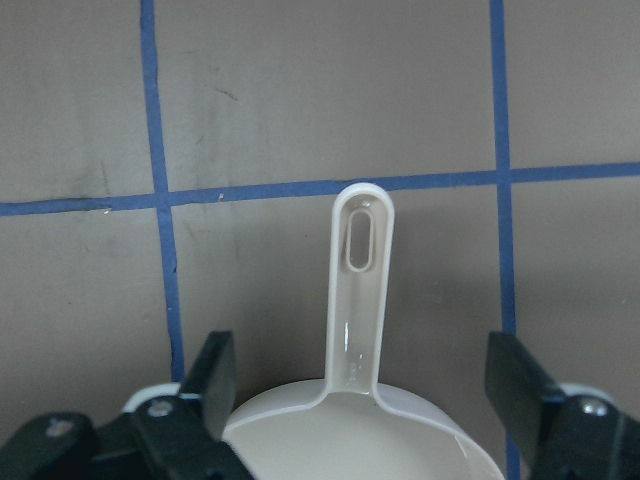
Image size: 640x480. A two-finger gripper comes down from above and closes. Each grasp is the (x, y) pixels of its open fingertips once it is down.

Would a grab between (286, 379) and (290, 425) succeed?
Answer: Yes

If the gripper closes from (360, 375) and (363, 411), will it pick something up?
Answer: No

